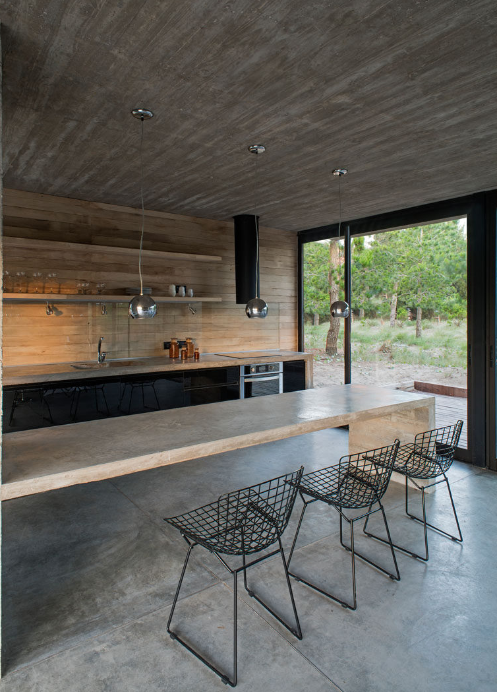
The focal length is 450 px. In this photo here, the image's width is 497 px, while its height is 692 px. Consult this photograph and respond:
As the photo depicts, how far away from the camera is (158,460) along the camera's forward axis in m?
2.13

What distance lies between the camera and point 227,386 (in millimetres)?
5037

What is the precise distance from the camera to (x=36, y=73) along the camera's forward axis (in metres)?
2.20

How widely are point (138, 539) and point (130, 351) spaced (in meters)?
2.46

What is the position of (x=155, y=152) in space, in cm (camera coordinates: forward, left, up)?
(324, 67, 140)

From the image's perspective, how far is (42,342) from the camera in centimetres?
445

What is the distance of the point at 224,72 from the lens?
7.06ft

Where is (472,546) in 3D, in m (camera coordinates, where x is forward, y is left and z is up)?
(2.87, -1.45, -1.30)

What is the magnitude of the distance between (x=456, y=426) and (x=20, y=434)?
2.74 metres

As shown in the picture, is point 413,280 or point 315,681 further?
point 413,280

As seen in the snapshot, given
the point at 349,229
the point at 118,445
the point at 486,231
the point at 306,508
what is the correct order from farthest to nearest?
1. the point at 349,229
2. the point at 486,231
3. the point at 306,508
4. the point at 118,445

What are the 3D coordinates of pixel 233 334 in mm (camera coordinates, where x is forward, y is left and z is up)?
(5892, 196, 147)

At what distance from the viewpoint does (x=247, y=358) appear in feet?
17.1

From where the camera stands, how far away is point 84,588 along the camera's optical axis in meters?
2.43

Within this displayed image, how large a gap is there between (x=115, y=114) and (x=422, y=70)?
5.49 feet

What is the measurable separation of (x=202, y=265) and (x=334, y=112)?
10.5ft

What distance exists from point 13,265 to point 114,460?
3045 millimetres

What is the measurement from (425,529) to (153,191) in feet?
11.9

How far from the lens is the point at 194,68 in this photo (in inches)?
83.6

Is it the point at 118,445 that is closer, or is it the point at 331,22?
the point at 331,22

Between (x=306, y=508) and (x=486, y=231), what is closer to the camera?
(x=306, y=508)

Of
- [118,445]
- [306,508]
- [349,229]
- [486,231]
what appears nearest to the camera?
[118,445]

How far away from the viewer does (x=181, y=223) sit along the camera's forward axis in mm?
5350
